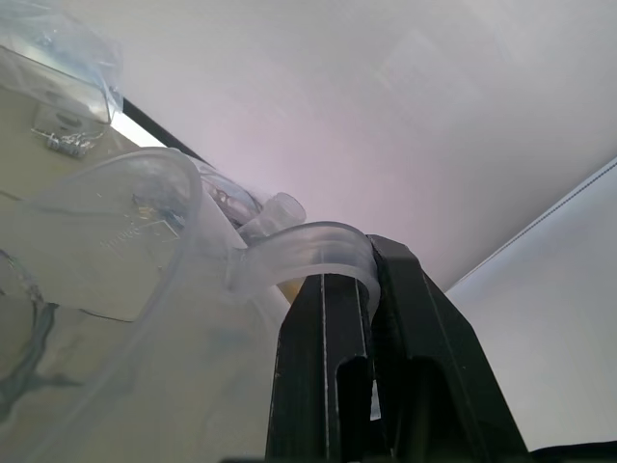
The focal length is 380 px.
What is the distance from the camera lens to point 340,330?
0.212ft

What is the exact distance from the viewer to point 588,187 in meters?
0.606

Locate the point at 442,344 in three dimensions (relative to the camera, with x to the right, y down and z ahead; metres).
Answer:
(0.023, 0.019, 0.063)

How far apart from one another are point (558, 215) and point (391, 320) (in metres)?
0.682

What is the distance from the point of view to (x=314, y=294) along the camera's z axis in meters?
0.071

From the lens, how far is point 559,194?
63.1 cm

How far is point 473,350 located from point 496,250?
0.733 meters

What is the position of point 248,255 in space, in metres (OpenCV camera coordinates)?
(-0.012, 0.006, 0.086)

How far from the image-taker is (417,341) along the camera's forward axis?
6.3 centimetres

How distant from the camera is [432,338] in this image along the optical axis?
6.3cm

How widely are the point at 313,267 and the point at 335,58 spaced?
0.530 meters

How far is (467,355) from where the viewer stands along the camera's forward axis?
0.063 metres

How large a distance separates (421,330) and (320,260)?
2.3 cm

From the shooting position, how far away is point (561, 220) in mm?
612

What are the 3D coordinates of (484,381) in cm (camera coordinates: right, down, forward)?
(2.9, 2.4, 6.0)

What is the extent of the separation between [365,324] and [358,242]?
2.1 centimetres

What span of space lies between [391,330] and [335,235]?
0.93 inches

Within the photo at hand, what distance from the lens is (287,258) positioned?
0.081 meters
